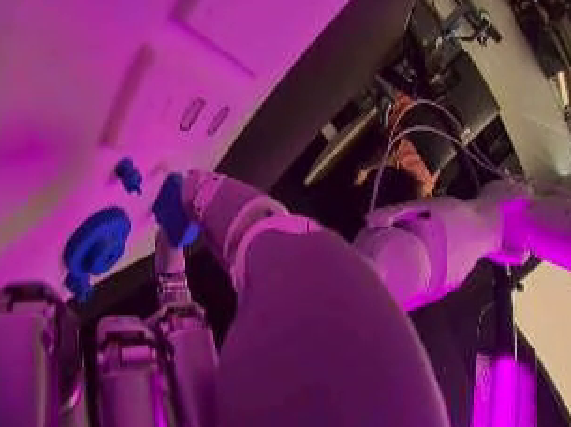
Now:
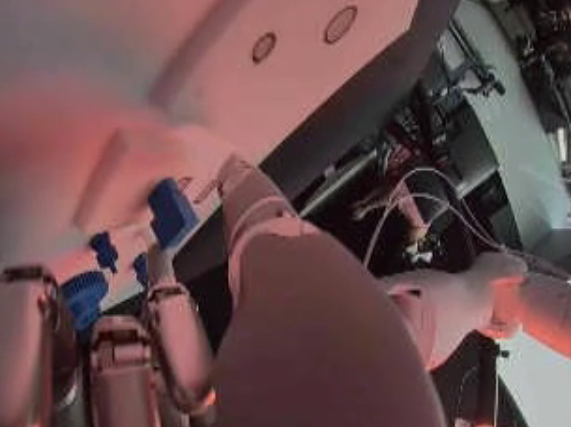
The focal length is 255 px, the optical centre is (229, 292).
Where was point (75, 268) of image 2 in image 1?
[99, 201]
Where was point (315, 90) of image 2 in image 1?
[309, 20]
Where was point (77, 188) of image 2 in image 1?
[108, 100]
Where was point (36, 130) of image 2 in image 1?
[79, 33]
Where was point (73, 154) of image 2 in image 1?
[107, 62]
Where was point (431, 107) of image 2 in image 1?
[425, 46]
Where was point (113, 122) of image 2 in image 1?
[141, 35]
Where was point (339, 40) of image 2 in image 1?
out of view
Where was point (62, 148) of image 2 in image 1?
[99, 55]
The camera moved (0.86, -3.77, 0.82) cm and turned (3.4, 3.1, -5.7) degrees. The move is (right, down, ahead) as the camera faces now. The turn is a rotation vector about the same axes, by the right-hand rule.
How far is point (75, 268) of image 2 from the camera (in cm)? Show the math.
Same point in image 1: (99, 201)
Lens distortion: too large to triangulate
Depth: about 15.2 cm
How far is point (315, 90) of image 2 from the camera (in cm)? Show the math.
Same point in image 1: (309, 20)
Lens distortion: too large to triangulate
Depth: about 15.1 cm
